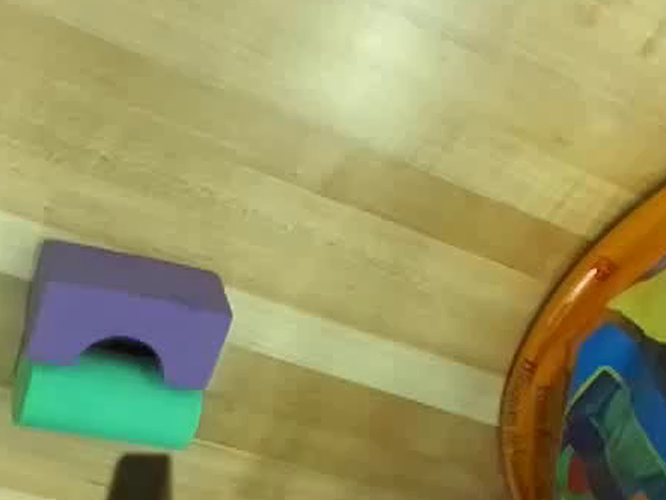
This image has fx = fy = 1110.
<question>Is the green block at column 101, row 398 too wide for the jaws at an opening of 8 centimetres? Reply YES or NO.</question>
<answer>NO.</answer>
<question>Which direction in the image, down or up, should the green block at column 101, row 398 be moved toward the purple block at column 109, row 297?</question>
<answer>up</answer>
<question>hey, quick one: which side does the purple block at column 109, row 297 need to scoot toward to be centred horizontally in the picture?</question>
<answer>right</answer>
